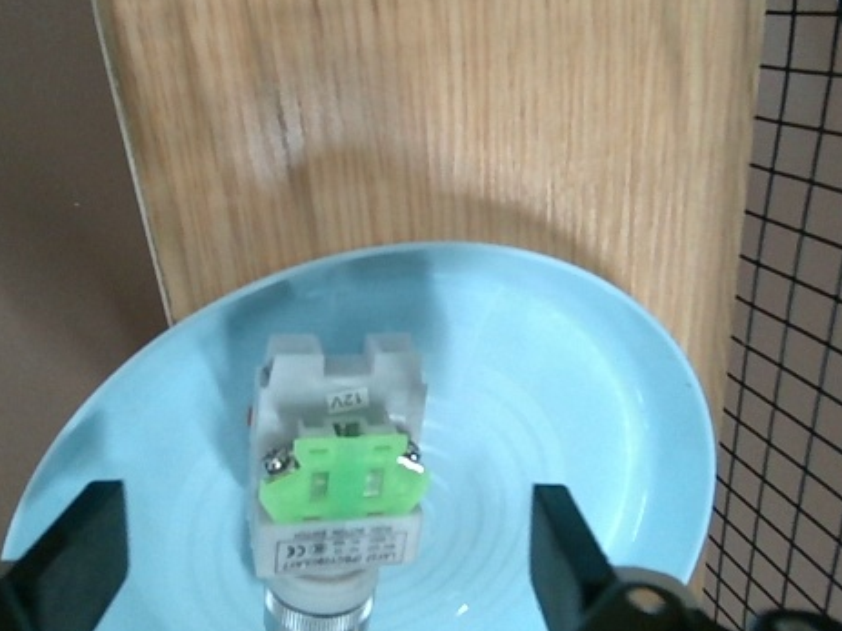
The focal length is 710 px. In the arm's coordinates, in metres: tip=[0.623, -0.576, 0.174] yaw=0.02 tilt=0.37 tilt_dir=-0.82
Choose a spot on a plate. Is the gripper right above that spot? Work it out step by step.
Plate: at (550, 360)
Going straight down, the gripper lands at: (328, 525)
Offset right in the image: about 0.063 m
Offset up in the image: about 0.026 m
Image right, in the arm's axes = (cos(yaw), sin(yaw)) = (cos(0.02), sin(0.02)) = (1.000, 0.020)
Image up, in the arm's axes = (-sin(yaw), cos(yaw)) = (-0.020, 1.000)
Move = offset right * image right + offset up * image up = 0.063 * (1.000, 0.020) + 0.026 * (-0.020, 1.000) = (0.062, 0.027) m
New position = tip + move = (0.623, -0.576) + (0.062, 0.027) = (0.685, -0.549) m
Length of the move = sqrt(0.062^2 + 0.027^2) = 0.068 m
Lined up (within 0.02 m)? 0.068 >= 0.02, so no
